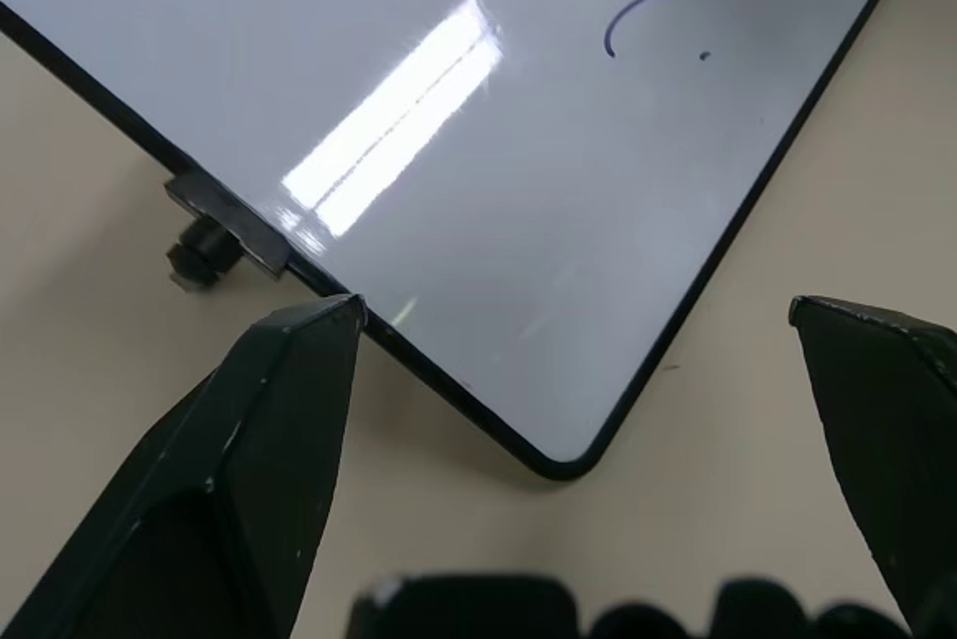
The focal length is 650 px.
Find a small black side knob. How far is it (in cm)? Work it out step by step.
Position in the image: (200, 253)
Opposite edges: (180, 236), (221, 276)
Span in pixels = sqrt((221 - 180)**2 + (276 - 236)**2) = 57 px
Real span ~ 1.1 cm
Distance from the camera = focal length * real span / span in pixels = 650 * 1.1 / 57 = 12.5 cm
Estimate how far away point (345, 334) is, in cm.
9.9
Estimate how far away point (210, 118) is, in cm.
15.0
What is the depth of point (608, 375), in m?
0.18
